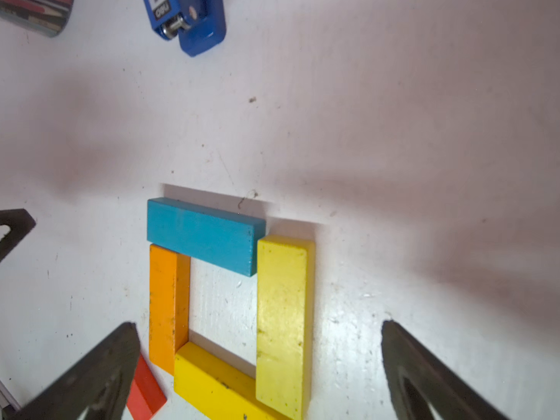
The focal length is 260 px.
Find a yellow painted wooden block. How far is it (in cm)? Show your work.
Location: (285, 256)
Edges: (257, 326), (311, 328)
Apparent size = √((311 − 257)² + (328 − 326)²) = 54 px
Actual size ≈ 3.1 cm
Distance = focal length × actual size ÷ apparent size = 260 × 3.1 ÷ 54 = 14.9 cm
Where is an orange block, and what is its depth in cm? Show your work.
Location: (168, 264)
Edges: (168, 373), (170, 250)
Apparent size = √((170 − 168)² + (373 − 250)²) = 123 px
Actual size ≈ 8.6 cm
Distance = focal length × actual size ÷ apparent size = 260 × 8.6 ÷ 123 = 18.2 cm
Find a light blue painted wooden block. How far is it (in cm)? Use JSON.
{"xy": [214, 235], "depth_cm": 15.9}
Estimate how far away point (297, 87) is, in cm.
14.2
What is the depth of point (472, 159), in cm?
10.8
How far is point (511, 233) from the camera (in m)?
0.103
